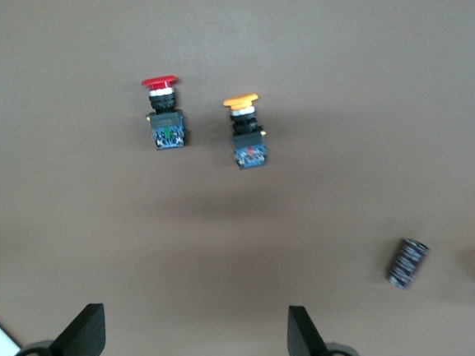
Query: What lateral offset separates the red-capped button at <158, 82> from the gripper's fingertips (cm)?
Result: left 5.3 cm
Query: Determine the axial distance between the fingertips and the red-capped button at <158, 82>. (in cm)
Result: 19.7 cm
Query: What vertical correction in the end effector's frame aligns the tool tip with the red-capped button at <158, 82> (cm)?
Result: up 16.3 cm
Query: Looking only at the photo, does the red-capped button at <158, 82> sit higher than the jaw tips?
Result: yes
